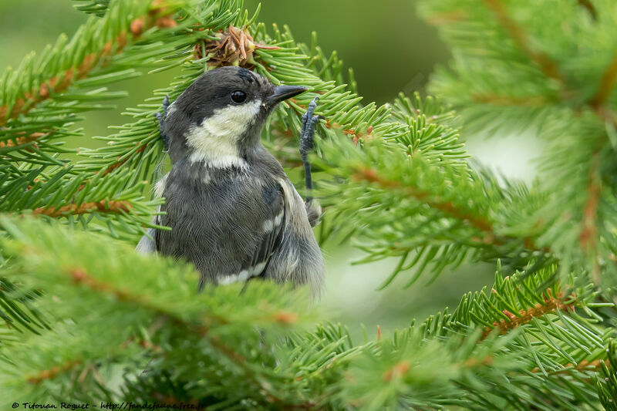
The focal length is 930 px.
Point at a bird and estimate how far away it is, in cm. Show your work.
Position in the image: (234, 185)
Opposite edges: (207, 71), (254, 277)
Apparent size = √((254 − 207)² + (277 − 71)²) = 211 px
Actual size ≈ 4.4 cm
Depth = focal length × actual size / apparent size = 930 × 4.4 / 211 = 19.4 cm
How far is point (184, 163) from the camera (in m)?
0.196
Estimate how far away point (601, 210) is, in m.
0.116
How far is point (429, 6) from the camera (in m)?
0.112
